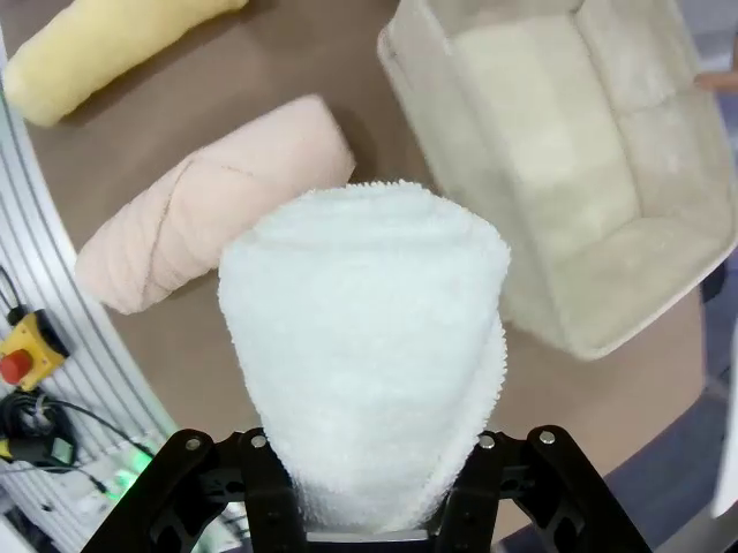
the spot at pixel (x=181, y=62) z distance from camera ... 0.290 meters
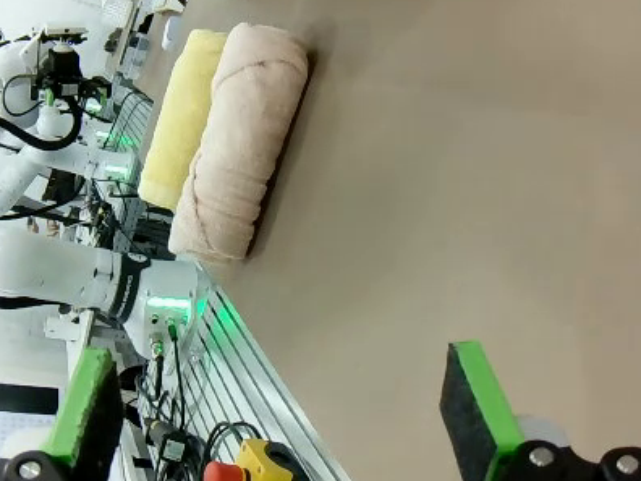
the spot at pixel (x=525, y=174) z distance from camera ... 0.270 meters
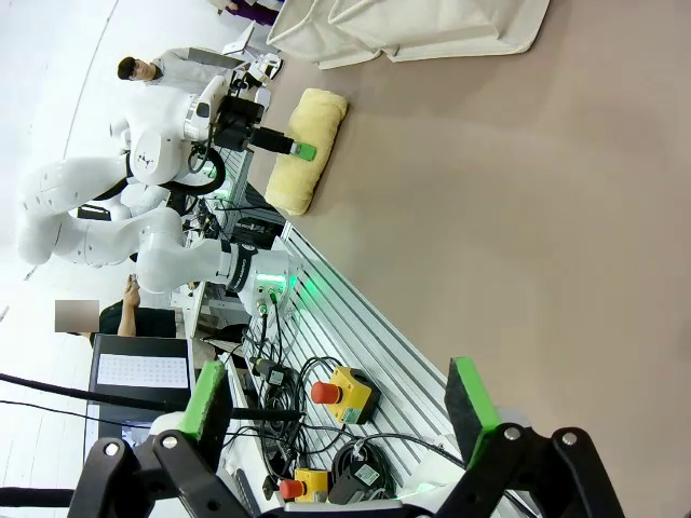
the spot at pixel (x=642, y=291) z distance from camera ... 0.205 meters
